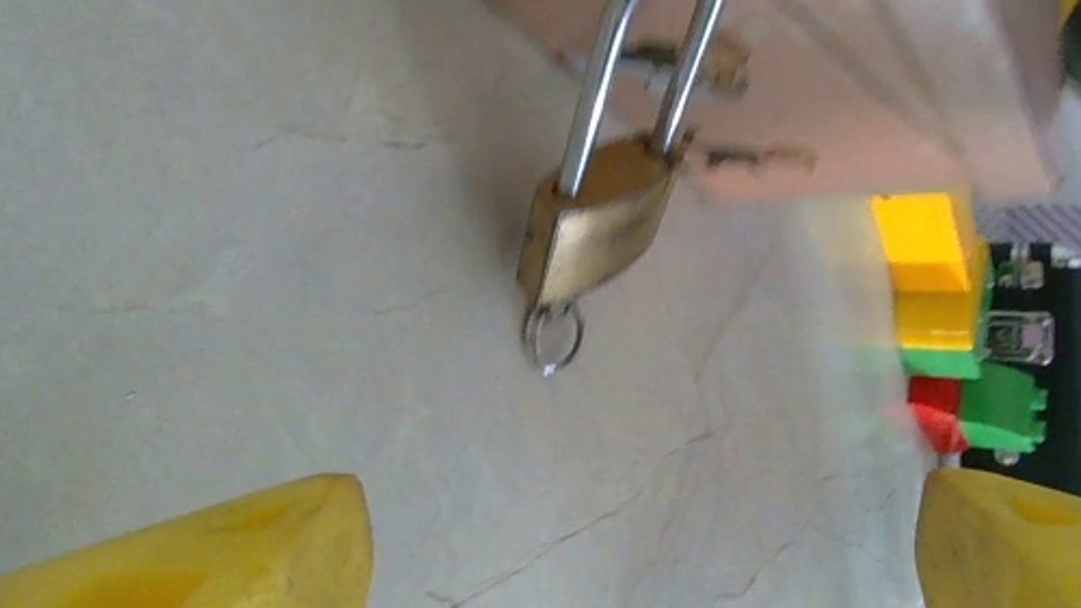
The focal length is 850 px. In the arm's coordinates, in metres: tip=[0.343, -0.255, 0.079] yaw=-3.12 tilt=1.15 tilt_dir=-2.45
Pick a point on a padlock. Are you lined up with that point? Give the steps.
Padlock: at (599, 228)
Spot straight below the gripper: (292, 475)
Offset right in the picture ≈ 0.037 m
Offset up in the picture ≈ 0.037 m
Picture right, in the arm's axes = (cos(yaw), sin(yaw)) = (cos(-3.12), sin(-3.12)) = (-1.000, -0.022)
Picture up, in the arm's axes = (-sin(yaw), cos(yaw)) = (0.022, -1.000)
Move = offset right × picture right + offset up × picture up = 0.037 × (-1.000, -0.022) + 0.037 × (0.022, -1.000) = (-0.036, -0.038) m
New position = tip + move = (0.343, -0.255) + (-0.036, -0.038) = (0.307, -0.293) m
Length of the move = √((-0.036)² + (-0.038)²) = 0.052 m
Lined up (within 0.02 m)? 0.052 ≥ 0.02, so no
